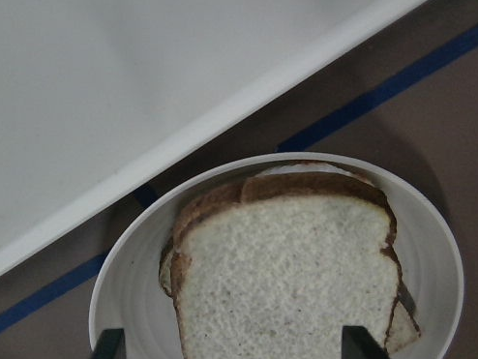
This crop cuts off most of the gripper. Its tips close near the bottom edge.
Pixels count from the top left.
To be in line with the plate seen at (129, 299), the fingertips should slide 5 cm to the left.
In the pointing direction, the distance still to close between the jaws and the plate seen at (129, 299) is 8 cm.
